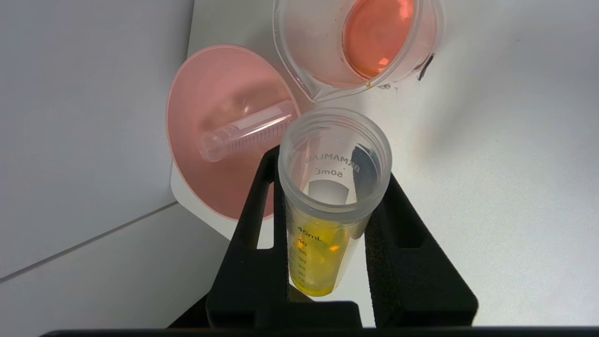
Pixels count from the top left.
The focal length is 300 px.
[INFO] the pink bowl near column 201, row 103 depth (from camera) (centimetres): 29.8
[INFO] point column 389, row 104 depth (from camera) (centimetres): 25.8
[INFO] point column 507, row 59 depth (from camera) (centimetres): 20.9
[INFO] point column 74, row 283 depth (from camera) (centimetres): 36.1
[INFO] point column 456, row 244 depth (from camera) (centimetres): 26.2
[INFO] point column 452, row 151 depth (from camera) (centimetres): 24.3
